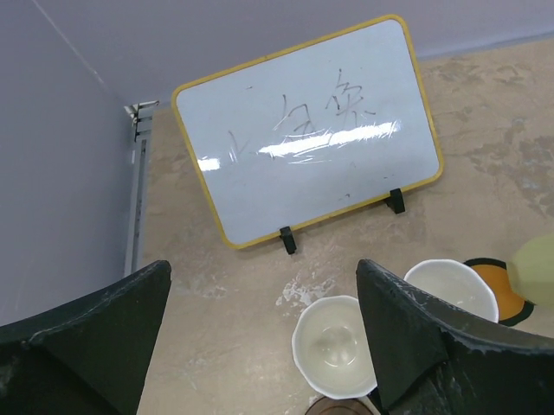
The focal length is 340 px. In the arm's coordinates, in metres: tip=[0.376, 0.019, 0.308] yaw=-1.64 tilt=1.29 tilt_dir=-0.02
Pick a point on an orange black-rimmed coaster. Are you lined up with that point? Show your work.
Orange black-rimmed coaster: at (514, 309)
Spot straight below the gripper: (301, 322)
Offset right in the picture: about 0.235 m
Offset up in the picture: about 0.022 m
Picture right, in the arm's axes = (cos(yaw), sin(yaw)) = (cos(-1.64), sin(-1.64)) = (-0.069, -0.998)
Picture up, in the arm's axes = (-sin(yaw), cos(yaw)) = (0.998, -0.069)
Move = offset right * picture right + offset up * picture up = 0.235 * (-0.069, -0.998) + 0.022 * (0.998, -0.069) = (0.006, -0.236) m
Goal = tip + move = (0.376, 0.019) + (0.006, -0.236) = (0.382, -0.217) m
Length of the move = sqrt(0.006^2 + (-0.236)^2) = 0.236 m
Lined up (within 0.02 m)? 0.236 >= 0.02, so no
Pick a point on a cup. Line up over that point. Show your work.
Cup: at (448, 280)
Spot straight below the gripper: (301, 322)
Offset right in the picture: about 0.141 m
Offset up in the picture: about 0.037 m
Picture right, in the arm's axes = (cos(yaw), sin(yaw)) = (cos(-1.64), sin(-1.64)) = (-0.069, -0.998)
Picture up, in the arm's axes = (-sin(yaw), cos(yaw)) = (0.998, -0.069)
Move = offset right * picture right + offset up * picture up = 0.141 * (-0.069, -0.998) + 0.037 * (0.998, -0.069) = (0.027, -0.143) m
Goal = tip + move = (0.376, 0.019) + (0.027, -0.143) = (0.403, -0.124) m
Length of the move = sqrt(0.027^2 + (-0.143)^2) = 0.146 m
Already lined up (within 0.02 m)? 0.146 >= 0.02, so no
